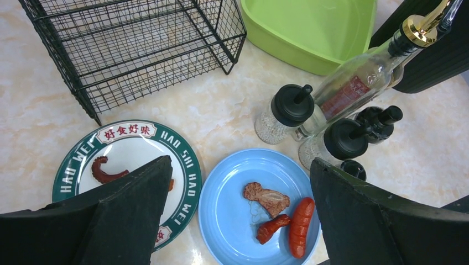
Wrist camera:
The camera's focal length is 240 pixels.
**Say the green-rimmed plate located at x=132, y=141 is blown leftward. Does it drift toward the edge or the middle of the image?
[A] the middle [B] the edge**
B

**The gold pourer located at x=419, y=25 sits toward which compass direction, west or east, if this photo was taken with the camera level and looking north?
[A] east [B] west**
A

